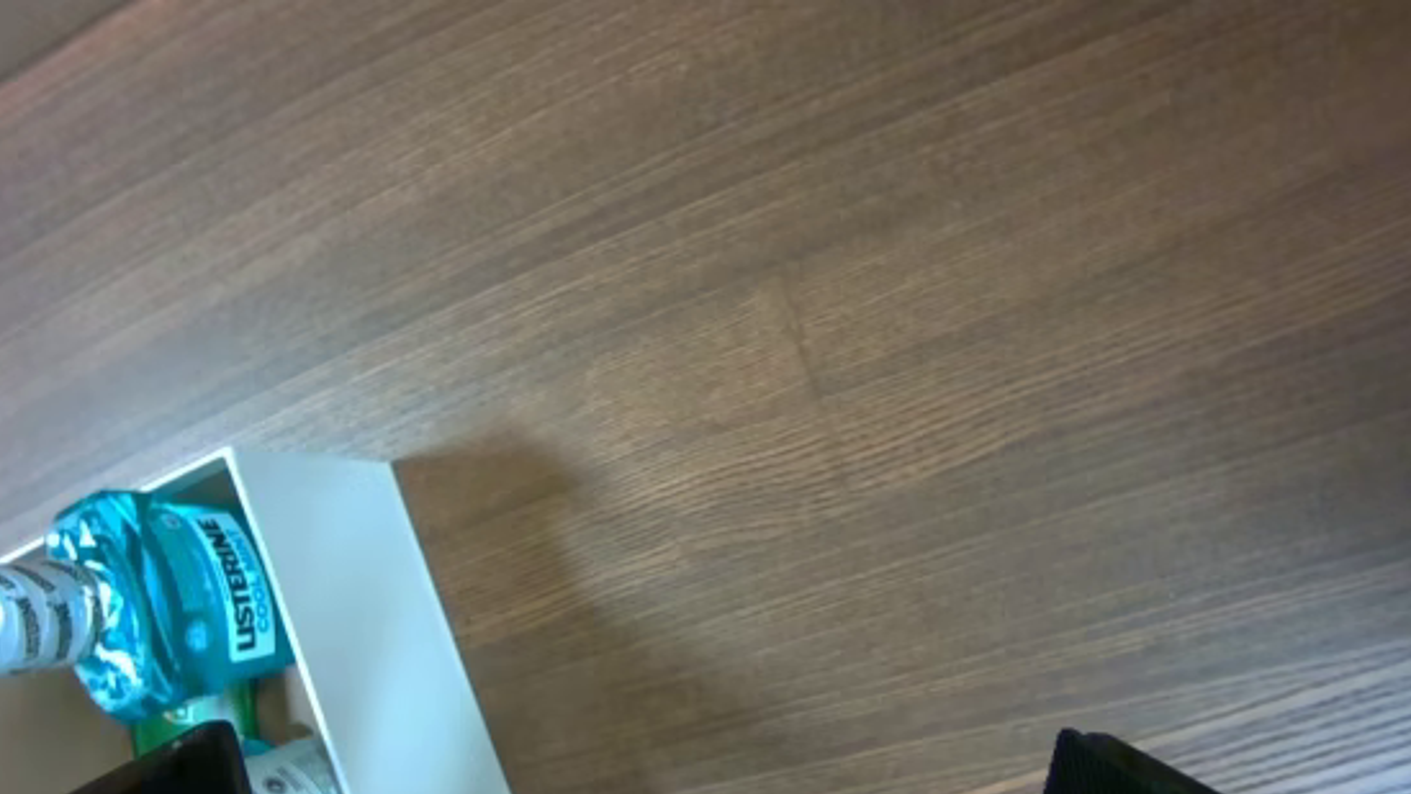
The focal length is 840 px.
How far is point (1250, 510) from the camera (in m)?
0.31
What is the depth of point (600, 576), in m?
0.36
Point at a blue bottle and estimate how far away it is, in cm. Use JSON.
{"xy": [142, 605], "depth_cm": 26.1}
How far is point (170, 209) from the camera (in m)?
0.43
